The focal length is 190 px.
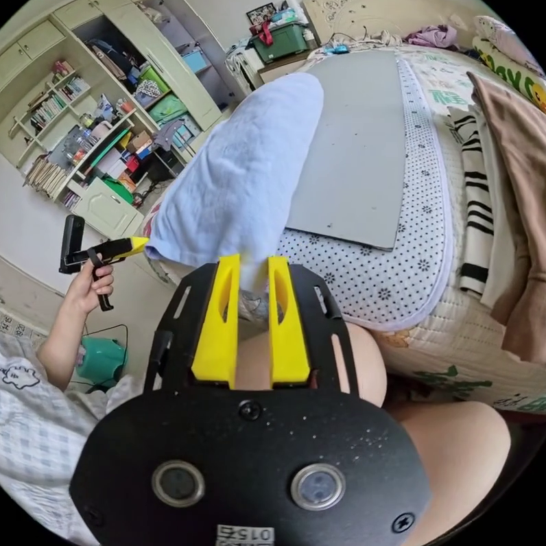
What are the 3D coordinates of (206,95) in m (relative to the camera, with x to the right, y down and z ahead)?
(-1.111, -3.237, 2.469)

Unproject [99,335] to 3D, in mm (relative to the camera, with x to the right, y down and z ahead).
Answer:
(-2059, 794, 1665)

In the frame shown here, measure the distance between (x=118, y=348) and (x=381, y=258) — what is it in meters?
2.09

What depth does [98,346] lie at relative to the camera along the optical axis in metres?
1.20

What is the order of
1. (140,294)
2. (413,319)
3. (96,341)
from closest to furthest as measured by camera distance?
(413,319)
(96,341)
(140,294)

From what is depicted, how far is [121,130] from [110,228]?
155.8cm

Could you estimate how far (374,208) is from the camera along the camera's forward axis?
227mm

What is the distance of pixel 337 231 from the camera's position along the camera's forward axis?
9.48 inches

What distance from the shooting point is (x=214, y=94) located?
9.087ft

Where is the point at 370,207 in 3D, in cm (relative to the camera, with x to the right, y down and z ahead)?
(12.9, -8.3, 23.0)

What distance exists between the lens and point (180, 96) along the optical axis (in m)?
2.10

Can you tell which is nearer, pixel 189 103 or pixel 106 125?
pixel 106 125

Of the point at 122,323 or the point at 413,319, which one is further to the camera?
the point at 122,323

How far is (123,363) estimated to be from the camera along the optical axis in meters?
1.35

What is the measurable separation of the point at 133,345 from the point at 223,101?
453.6 cm

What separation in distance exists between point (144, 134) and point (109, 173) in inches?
32.84

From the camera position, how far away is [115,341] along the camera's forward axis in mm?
1515

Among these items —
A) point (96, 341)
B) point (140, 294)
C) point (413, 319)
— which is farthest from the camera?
point (140, 294)

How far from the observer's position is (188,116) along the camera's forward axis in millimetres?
2453

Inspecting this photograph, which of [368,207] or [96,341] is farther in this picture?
[96,341]

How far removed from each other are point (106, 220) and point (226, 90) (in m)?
3.49

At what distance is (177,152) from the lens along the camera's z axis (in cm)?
242.5

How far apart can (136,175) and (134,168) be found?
0.13 metres
